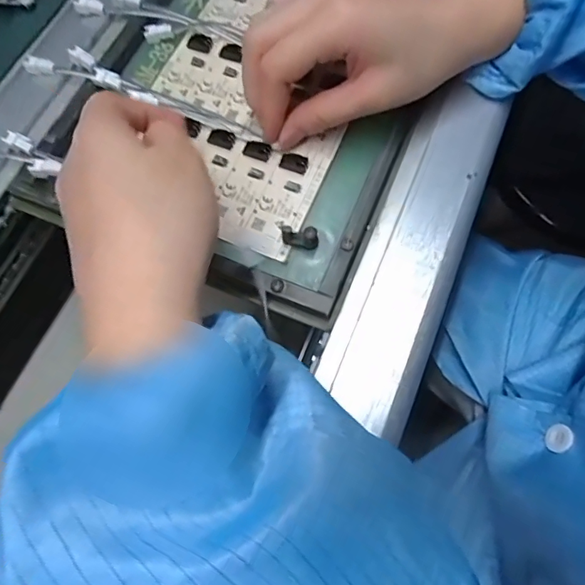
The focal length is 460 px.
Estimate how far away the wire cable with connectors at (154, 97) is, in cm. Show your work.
Endpoints: (22, 62), (262, 136)
Physical size ~ 15.6 cm
Apparent size = sqrt((262 - 22)**2 + (136 - 62)**2) = 251 px
Depth = focal length * physical size / apparent size = 460 * 15.6 / 251 = 28.6 cm
